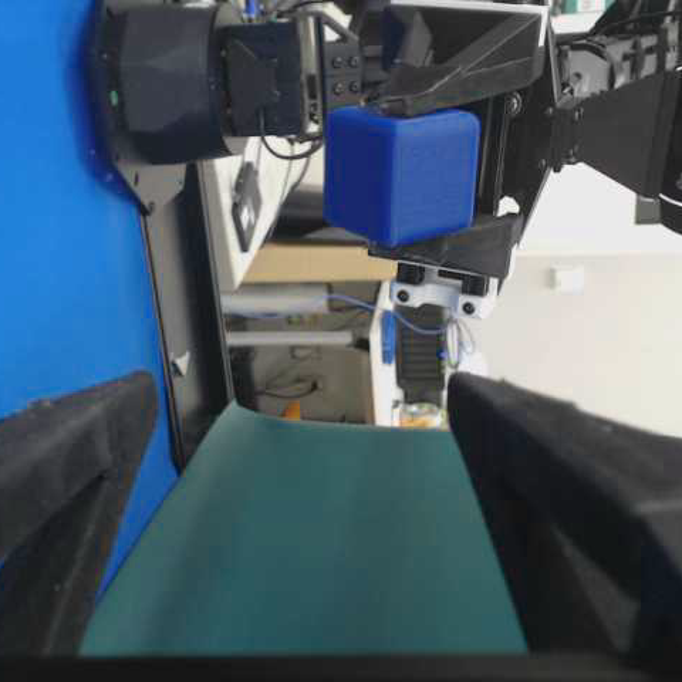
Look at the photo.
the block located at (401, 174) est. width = 2.1 in.
